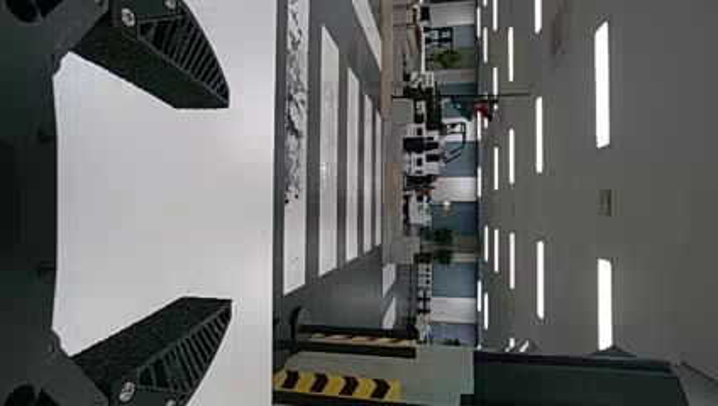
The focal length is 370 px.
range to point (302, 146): 2.81 m.
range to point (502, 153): 9.46 m.
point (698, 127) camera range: 2.39 m.
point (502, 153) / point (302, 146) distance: 7.81 m.
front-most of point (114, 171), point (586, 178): Point (114, 171).
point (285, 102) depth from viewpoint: 2.50 m.
